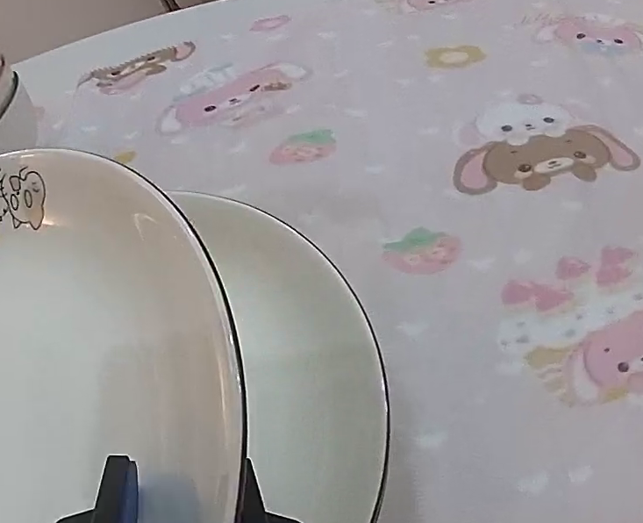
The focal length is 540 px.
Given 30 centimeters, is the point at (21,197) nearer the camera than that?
Yes.
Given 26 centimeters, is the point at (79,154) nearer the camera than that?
Yes.
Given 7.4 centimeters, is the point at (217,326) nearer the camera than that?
No.
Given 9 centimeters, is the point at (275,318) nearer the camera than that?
No.
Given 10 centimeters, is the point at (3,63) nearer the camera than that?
No.
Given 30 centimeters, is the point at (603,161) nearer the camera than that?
Yes.
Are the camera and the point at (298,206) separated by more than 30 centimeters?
No.
